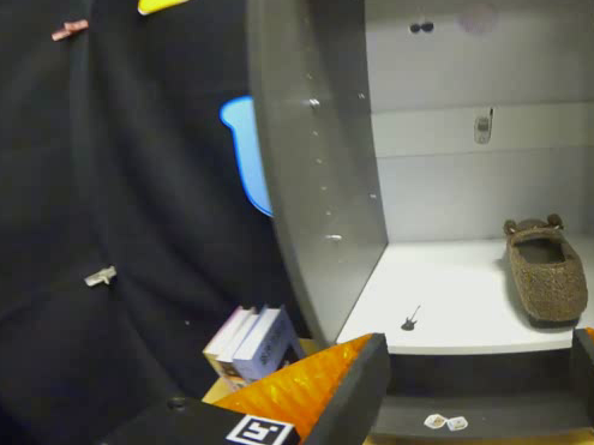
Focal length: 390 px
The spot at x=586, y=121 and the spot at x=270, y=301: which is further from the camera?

the spot at x=270, y=301

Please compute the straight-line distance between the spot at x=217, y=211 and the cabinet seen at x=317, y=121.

498 millimeters

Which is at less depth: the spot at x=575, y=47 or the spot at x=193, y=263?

the spot at x=575, y=47

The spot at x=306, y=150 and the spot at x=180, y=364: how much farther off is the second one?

663 millimeters

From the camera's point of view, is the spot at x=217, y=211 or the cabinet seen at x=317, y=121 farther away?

the spot at x=217, y=211

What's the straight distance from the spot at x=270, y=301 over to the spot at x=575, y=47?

824 millimeters

